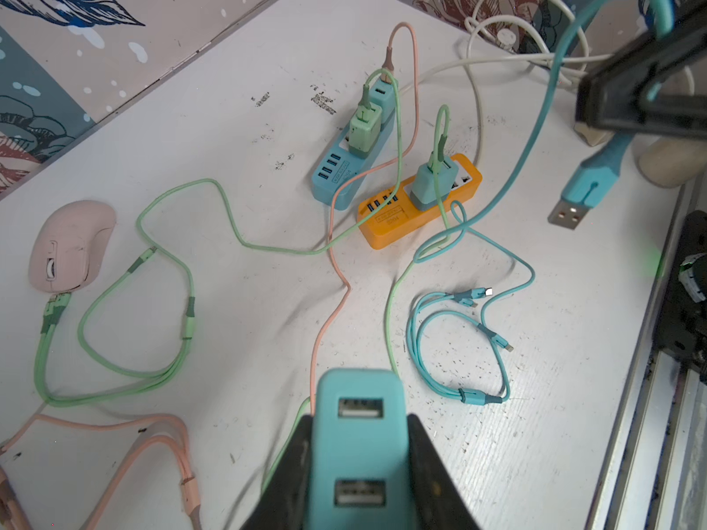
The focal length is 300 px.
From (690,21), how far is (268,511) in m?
0.17

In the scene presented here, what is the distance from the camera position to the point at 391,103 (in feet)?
1.20

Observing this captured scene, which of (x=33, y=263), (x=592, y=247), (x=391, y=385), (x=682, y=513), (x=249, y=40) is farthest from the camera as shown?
(x=249, y=40)

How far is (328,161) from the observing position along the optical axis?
1.215 ft

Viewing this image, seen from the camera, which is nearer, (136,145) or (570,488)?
(570,488)

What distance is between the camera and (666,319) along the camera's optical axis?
0.32 metres

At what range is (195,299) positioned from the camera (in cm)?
33.2

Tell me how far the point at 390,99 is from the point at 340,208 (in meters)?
0.14

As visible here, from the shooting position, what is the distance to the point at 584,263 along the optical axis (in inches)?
14.06

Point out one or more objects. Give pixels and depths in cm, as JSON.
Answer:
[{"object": "pink lead", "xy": [347, 288], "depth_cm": 33.4}, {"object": "teal charger block", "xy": [361, 390], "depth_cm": 8.5}, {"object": "orange strip", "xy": [393, 225], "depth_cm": 33.6}]

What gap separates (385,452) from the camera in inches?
3.01

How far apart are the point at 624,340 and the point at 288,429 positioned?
0.37 m

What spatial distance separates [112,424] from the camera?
286mm

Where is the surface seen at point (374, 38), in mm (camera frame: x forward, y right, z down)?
(507, 36, -366)

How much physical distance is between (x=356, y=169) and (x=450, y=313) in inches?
7.62

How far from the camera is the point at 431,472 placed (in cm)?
7.0

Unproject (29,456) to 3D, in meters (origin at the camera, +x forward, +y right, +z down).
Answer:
(0.275, -0.292, 0.161)

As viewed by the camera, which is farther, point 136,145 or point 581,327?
point 136,145
